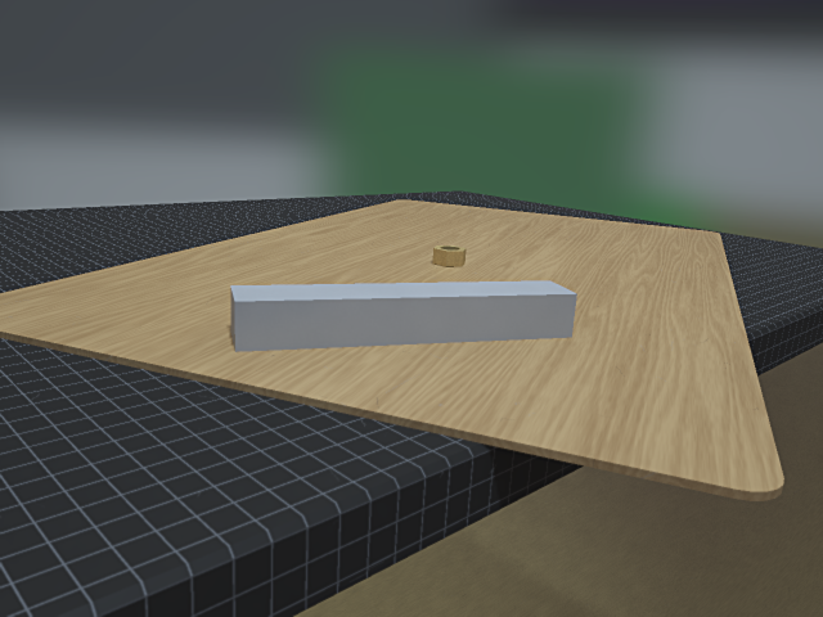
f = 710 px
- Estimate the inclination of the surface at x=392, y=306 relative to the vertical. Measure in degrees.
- 0°
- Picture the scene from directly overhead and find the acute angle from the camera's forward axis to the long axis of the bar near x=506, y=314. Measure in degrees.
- 72°
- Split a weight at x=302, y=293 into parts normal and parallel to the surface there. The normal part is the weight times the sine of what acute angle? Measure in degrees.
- 89°
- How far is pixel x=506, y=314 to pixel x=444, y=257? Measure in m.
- 0.147 meters
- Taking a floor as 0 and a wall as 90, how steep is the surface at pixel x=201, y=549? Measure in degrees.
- 1°
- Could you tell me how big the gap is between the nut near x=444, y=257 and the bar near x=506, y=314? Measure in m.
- 0.119 meters
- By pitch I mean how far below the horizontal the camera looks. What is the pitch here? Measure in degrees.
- 15°
